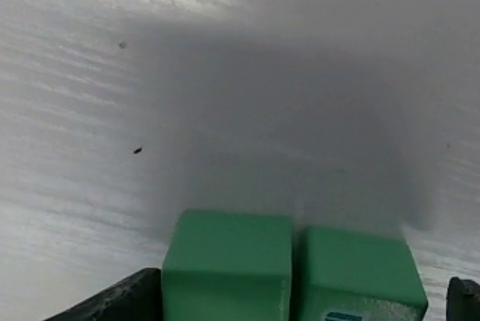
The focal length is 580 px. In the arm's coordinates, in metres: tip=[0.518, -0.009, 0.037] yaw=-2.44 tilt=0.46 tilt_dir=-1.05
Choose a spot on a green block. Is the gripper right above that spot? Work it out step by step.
Green block: pixel (228, 264)
Spot straight below the gripper: (304, 286)
Gap right in the image ≈ -0.017 m
Gap up in the image ≈ 0.013 m
Image right, in the arm's axes = (cos(yaw), sin(yaw)) = (cos(-2.44), sin(-2.44)) = (-0.764, -0.645)
Image up, in the arm's axes = (-sin(yaw), cos(yaw)) = (0.645, -0.764)
Move = gap right × image right + gap up × image up = -0.017 × (-0.764, -0.645) + 0.013 × (0.645, -0.764) = (0.021, 0.001) m
Goal = tip + move = (0.518, -0.009) + (0.021, 0.001) = (0.539, -0.008) m
Length of the move = √(0.021² + 0.001²) = 0.021 m
Lined up (within 0.02 m)? 0.021 ≥ 0.02, so no
